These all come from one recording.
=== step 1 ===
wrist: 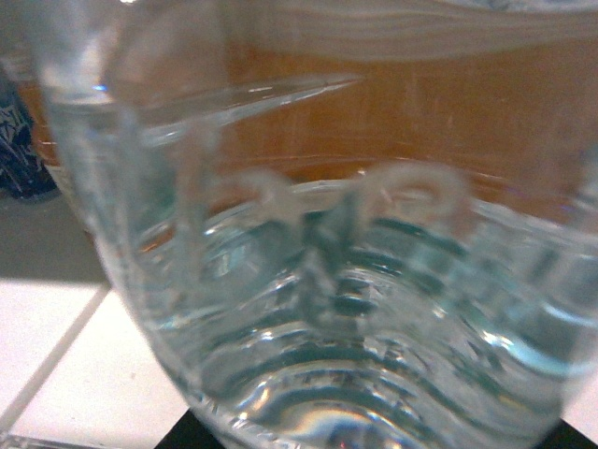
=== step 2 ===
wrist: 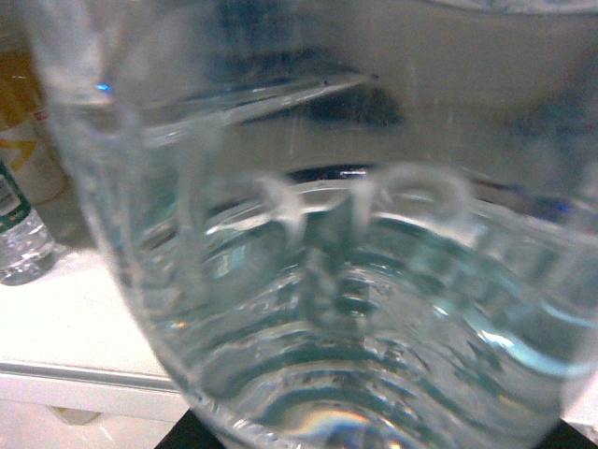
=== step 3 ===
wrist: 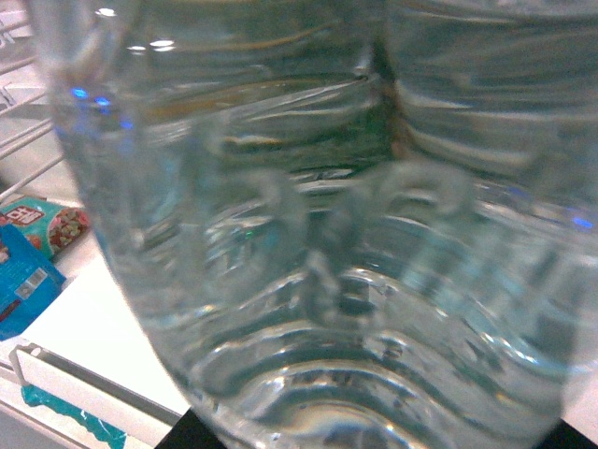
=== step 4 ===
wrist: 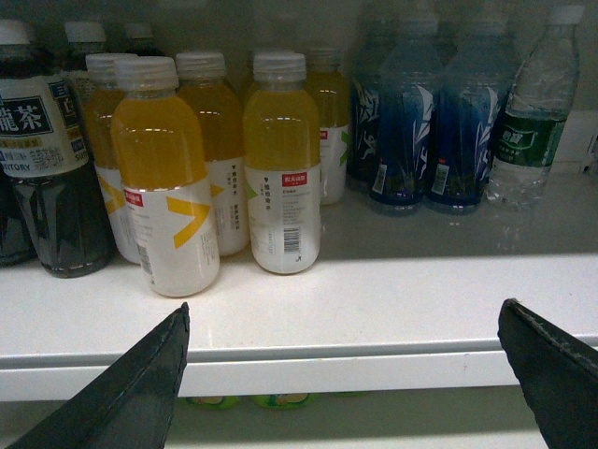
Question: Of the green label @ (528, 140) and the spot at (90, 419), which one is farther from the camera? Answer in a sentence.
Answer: Given the spot at (90, 419) and the green label @ (528, 140), the farther one from the lens is the green label @ (528, 140).

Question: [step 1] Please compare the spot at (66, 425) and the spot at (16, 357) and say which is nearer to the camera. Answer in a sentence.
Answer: Of the spot at (66, 425) and the spot at (16, 357), the lower depth value goes to the spot at (66, 425).

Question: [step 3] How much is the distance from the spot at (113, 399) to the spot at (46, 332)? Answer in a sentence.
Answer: A straight line from the spot at (113, 399) to the spot at (46, 332) would be 91 mm long.

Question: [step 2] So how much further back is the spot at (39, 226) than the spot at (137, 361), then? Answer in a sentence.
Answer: How much farther the spot at (39, 226) is than the spot at (137, 361) from the camera: 50 mm.

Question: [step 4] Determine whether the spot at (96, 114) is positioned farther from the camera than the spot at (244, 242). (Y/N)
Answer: N.

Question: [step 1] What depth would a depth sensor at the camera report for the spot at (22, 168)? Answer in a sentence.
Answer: The spot at (22, 168) has a depth from the camera of 461 mm.

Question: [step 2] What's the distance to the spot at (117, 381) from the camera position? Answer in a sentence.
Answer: The camera depth at the spot at (117, 381) is 281 mm.

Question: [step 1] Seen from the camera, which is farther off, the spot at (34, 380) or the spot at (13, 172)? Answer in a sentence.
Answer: Measured from the camera, the farther of the spot at (34, 380) and the spot at (13, 172) is the spot at (13, 172).

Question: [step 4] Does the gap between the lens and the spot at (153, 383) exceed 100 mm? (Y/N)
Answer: N.

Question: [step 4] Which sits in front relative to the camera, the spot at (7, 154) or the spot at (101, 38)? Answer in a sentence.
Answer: Between the spot at (7, 154) and the spot at (101, 38), the one closer to the camera is the spot at (7, 154).

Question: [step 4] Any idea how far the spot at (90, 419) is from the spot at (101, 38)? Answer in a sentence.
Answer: The actual distance between the spot at (90, 419) and the spot at (101, 38) is close to 395 mm.

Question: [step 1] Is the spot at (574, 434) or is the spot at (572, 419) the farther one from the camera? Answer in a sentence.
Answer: Of the spot at (574, 434) and the spot at (572, 419), the camera is farther from the spot at (572, 419).

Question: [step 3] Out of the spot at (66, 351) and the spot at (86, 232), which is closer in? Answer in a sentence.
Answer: Between the spot at (66, 351) and the spot at (86, 232), the one closer to the camera is the spot at (66, 351).

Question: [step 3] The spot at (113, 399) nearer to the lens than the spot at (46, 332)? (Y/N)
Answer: Y.

